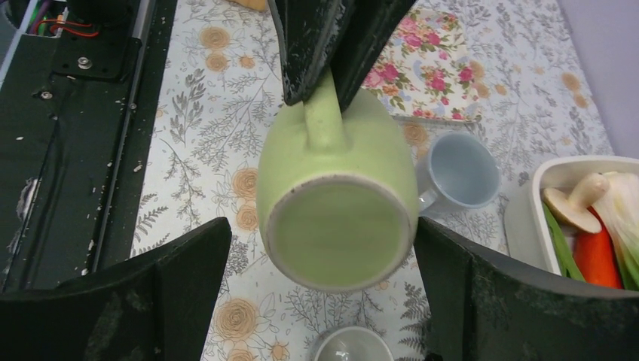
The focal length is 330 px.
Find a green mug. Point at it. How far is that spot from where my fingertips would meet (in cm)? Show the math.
Where the fingertips would meet: at (320, 224), depth ≈ 14.9 cm
Green mug: at (338, 207), depth ≈ 11.6 cm
Ahead = object depth − fingertip depth = 11.6 − 14.9 = -3.3 cm
Right of the fingertips ≈ 0.7 cm
Down from the fingertips ≈ -1.0 cm
Total distance = √(ahead² + right² + down²) = √((-3.3)² + 0.7² + (-1.0)²) = 3.5 cm
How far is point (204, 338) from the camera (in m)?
0.119
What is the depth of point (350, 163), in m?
0.112
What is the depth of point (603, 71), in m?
0.569
